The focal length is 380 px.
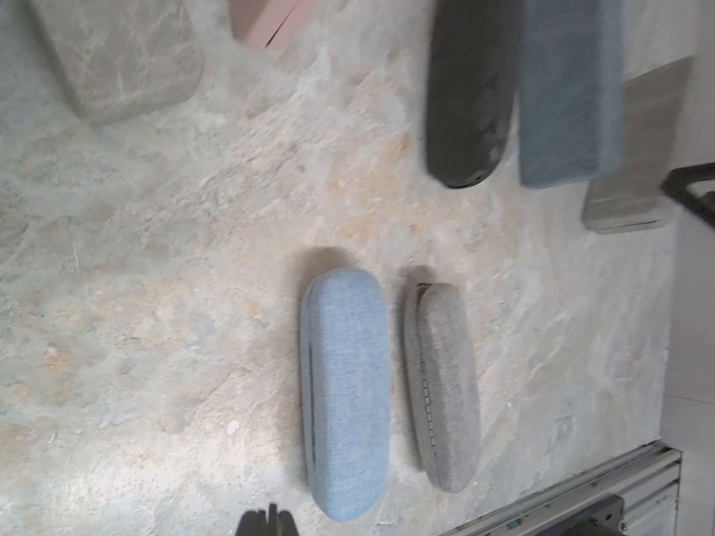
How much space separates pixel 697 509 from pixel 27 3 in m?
0.913

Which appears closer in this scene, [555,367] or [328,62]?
[328,62]

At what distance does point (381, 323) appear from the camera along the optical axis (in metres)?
0.260

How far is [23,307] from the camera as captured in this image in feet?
0.501

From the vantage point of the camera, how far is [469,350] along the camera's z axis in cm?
31.9

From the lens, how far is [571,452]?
0.497 m

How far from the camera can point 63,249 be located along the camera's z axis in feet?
0.543

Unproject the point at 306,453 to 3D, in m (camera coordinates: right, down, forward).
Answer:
(-0.035, 0.120, 0.248)

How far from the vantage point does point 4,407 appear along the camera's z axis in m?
0.145

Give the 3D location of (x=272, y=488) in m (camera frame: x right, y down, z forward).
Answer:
(-0.057, 0.141, 0.238)

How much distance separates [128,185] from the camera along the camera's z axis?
187mm

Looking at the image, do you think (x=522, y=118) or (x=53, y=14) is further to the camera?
(x=522, y=118)

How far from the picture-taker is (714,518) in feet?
2.091

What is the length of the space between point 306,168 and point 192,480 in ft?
0.660

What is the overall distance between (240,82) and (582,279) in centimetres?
43.0

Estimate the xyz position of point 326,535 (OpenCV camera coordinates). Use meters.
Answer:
(-0.023, 0.187, 0.267)

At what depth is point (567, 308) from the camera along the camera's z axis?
18.84 inches

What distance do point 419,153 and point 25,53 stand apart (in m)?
0.264

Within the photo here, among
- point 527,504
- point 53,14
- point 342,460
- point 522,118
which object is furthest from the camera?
point 527,504

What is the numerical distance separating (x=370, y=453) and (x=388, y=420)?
2.5cm

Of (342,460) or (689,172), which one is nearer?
(342,460)

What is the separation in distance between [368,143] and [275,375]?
17.1cm

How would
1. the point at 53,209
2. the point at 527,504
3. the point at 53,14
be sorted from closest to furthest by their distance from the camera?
the point at 53,14
the point at 53,209
the point at 527,504
